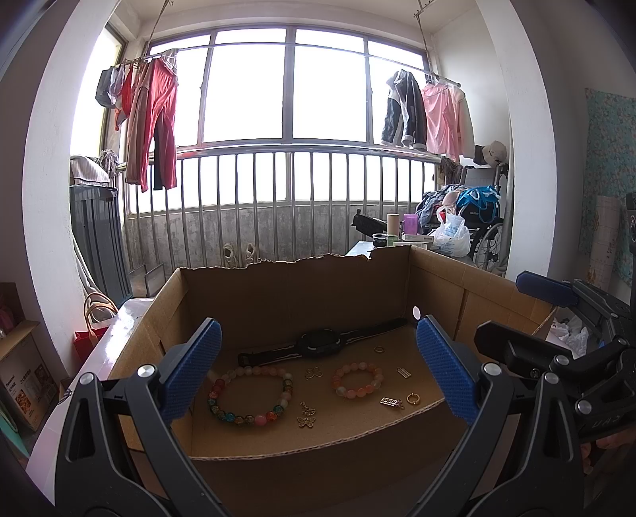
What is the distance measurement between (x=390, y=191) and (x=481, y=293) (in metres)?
1.999

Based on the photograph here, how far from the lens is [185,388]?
7.4 centimetres

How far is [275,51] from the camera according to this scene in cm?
166.5

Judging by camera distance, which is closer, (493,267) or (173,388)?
(173,388)

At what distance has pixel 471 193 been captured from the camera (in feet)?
4.207

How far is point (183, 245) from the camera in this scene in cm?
180.7

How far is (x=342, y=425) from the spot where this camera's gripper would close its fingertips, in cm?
14.0

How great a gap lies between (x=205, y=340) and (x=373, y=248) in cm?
113.3

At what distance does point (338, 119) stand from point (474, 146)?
1.221 m

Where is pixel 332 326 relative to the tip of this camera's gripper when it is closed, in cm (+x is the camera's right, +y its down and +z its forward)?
(2.2, 6.7, 20.4)

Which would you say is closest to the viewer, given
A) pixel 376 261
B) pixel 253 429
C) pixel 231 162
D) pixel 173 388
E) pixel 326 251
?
pixel 173 388

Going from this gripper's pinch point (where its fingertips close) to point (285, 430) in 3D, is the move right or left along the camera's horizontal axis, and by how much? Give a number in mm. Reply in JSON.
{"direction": "left", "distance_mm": 29}

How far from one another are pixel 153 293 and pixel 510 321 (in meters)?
1.930

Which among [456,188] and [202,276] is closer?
[202,276]

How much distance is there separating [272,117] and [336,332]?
205.6 centimetres

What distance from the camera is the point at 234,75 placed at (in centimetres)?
166.5

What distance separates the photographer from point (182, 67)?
1.511 metres

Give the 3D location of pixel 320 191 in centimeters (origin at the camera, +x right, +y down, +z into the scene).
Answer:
(3.5, -51.9, 197.2)

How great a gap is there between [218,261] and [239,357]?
5.948 ft

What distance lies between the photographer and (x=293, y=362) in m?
0.281

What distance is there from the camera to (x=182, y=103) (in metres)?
1.630

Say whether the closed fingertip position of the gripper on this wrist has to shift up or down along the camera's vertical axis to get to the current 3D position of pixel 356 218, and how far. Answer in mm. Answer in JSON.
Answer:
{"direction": "up", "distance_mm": 280}

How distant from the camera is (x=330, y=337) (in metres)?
0.311

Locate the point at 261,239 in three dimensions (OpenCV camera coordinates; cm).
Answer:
(-45.7, -12.4, 198.8)

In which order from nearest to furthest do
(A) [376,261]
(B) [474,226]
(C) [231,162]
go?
(A) [376,261]
(B) [474,226]
(C) [231,162]

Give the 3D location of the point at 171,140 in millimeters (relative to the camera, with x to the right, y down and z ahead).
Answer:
(-1041, -815, 1393)

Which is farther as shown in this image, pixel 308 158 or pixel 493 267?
pixel 308 158
